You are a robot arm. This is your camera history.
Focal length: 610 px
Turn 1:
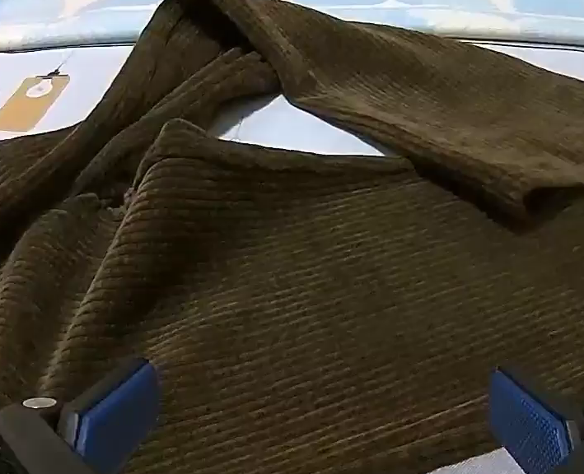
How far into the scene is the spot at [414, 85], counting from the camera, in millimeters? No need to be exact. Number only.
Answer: 542
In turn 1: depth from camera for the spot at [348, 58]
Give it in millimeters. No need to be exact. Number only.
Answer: 558
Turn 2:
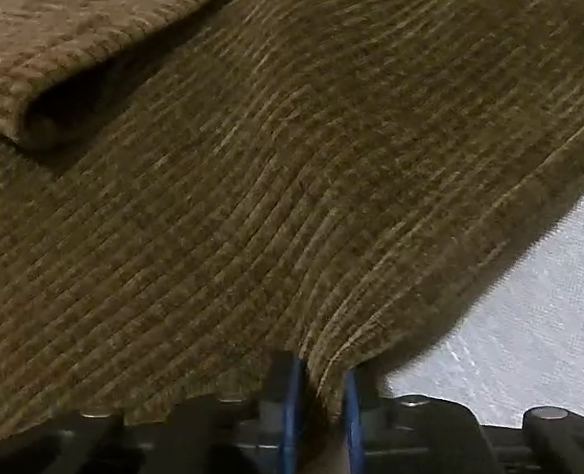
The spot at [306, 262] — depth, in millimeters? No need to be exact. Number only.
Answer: 151
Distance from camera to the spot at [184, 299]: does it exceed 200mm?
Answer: no
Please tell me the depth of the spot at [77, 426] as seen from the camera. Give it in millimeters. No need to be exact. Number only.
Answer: 88
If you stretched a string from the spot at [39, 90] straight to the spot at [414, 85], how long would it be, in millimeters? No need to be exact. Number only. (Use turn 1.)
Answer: 389
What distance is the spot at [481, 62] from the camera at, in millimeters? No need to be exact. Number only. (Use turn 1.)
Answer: 563
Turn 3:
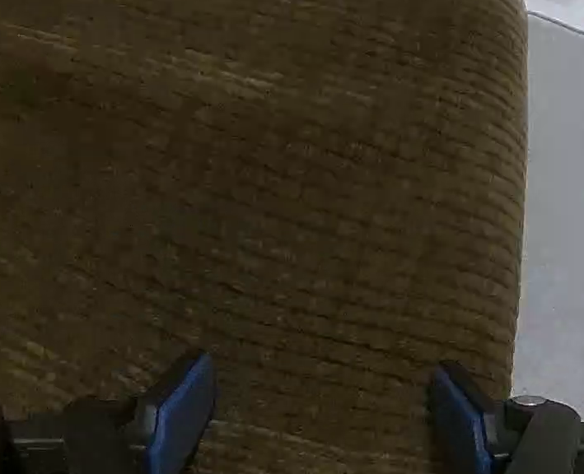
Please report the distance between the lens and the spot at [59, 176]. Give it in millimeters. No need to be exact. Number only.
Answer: 174
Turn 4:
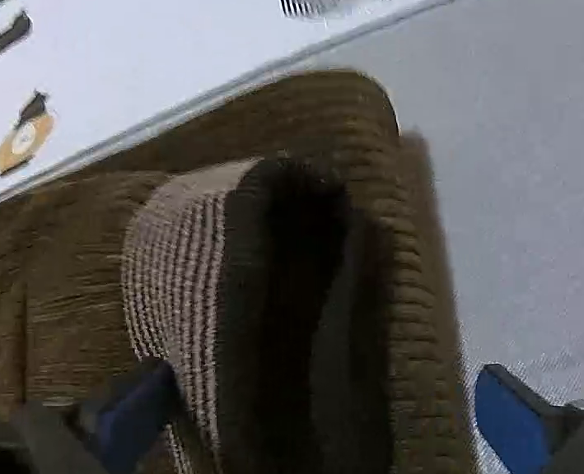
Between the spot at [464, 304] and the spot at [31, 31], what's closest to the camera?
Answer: spot at [464, 304]
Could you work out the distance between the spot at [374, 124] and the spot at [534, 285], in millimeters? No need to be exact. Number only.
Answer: 81
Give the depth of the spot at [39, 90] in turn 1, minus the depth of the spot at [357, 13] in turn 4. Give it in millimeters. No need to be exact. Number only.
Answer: 283
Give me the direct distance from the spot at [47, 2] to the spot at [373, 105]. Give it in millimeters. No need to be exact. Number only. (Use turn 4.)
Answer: 457
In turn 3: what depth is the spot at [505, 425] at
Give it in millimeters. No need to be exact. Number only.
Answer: 94
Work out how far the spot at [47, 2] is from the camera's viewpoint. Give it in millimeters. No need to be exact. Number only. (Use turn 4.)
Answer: 533
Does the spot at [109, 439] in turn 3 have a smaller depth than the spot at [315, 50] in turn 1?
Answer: yes
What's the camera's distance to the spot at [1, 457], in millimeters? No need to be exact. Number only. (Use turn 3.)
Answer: 79
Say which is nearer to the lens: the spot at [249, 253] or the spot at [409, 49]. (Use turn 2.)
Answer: spot at [249, 253]
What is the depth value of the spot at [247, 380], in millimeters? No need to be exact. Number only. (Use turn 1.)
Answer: 310
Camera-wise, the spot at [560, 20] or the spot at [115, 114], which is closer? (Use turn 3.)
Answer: spot at [115, 114]
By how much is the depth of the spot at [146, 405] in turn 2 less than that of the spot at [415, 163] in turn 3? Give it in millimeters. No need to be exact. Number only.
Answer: 38
